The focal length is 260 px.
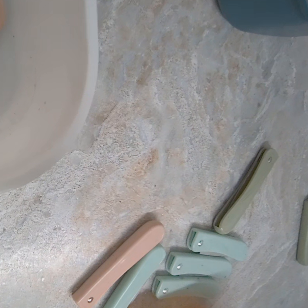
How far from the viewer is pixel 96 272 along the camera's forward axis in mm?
211

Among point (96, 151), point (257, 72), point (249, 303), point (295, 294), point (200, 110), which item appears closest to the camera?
point (96, 151)

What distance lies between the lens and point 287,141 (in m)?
0.360

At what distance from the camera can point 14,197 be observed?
0.157 m

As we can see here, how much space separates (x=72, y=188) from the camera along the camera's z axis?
0.186 m

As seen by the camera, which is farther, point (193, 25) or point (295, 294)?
point (295, 294)

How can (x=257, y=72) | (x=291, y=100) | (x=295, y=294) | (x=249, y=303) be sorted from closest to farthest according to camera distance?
(x=257, y=72) < (x=291, y=100) < (x=249, y=303) < (x=295, y=294)

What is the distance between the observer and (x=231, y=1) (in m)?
0.230

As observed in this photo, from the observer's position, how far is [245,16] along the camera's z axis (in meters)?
0.233

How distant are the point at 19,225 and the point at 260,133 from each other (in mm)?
259

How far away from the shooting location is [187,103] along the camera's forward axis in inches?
9.69

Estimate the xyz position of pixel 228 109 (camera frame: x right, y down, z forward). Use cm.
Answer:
(6.2, -3.6, 28.3)

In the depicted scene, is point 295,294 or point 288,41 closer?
point 288,41

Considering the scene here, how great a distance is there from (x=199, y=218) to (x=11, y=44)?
23.0cm

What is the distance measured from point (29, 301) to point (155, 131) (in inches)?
6.40

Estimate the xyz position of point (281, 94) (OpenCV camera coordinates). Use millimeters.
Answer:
(119, -54, 332)

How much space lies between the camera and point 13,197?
15.6 cm

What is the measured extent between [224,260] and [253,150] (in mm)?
115

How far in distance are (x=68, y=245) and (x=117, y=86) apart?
11.9 cm

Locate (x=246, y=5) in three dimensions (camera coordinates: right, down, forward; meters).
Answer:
(0.057, -0.094, 0.224)

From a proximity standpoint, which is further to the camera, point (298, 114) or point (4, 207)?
point (298, 114)

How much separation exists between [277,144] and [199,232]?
0.134m

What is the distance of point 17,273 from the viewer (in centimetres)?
16.7
